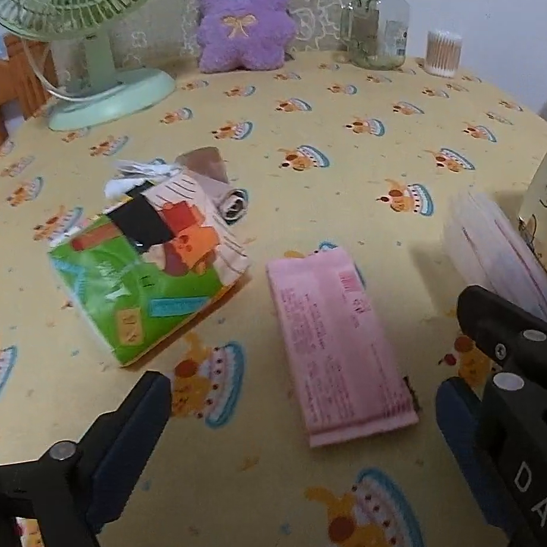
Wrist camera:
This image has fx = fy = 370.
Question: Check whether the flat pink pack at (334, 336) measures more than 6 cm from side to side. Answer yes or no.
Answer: no

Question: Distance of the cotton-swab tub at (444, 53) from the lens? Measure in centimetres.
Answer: around 45.4 cm

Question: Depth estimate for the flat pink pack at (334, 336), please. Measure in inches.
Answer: around 5.6 in

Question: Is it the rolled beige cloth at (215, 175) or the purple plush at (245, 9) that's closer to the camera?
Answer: the rolled beige cloth

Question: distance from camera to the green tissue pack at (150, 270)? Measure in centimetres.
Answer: around 13.2 cm

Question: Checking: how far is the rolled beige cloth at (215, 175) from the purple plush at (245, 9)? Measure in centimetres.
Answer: around 34.9 cm

